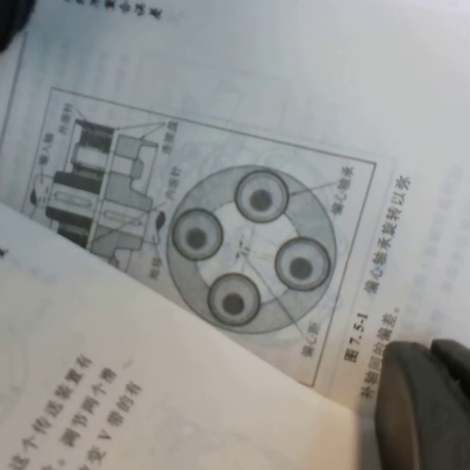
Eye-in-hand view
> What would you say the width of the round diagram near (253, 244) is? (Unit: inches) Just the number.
1.3
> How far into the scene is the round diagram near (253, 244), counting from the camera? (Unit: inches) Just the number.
4.7
